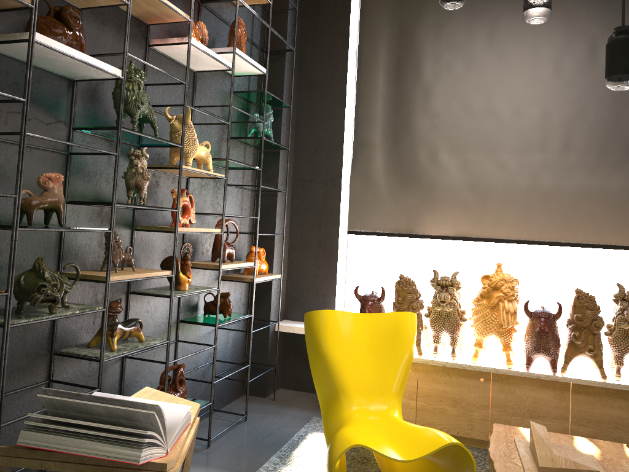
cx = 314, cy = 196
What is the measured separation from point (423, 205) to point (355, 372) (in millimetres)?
1676

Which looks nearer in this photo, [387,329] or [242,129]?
[387,329]

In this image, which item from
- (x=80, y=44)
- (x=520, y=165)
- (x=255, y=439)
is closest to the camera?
(x=80, y=44)

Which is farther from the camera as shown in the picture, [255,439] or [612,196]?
[612,196]

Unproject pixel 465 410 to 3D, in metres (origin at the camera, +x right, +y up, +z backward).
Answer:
(0.96, -1.35, -3.44)

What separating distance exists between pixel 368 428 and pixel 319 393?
0.41 m

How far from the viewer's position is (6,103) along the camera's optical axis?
2148 millimetres

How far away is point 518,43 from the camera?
409 cm

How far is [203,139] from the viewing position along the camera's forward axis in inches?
140

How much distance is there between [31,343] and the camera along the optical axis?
230cm

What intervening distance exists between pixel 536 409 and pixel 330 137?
8.12 ft

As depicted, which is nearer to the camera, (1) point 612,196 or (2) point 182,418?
(2) point 182,418

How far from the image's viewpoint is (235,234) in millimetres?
4042

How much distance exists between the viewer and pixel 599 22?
12.9ft

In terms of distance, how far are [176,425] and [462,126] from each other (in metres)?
3.08

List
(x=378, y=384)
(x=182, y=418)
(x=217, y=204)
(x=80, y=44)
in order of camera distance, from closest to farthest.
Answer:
(x=182, y=418) → (x=80, y=44) → (x=378, y=384) → (x=217, y=204)

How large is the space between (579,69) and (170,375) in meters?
3.46

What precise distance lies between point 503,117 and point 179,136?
96.2 inches

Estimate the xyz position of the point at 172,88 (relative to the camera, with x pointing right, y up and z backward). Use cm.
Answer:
(-84, 64, -322)

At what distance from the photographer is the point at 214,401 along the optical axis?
12.5ft

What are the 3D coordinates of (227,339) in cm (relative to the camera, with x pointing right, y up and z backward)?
(-64, -105, -398)

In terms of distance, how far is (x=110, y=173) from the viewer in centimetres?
273

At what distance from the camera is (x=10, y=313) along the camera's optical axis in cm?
188
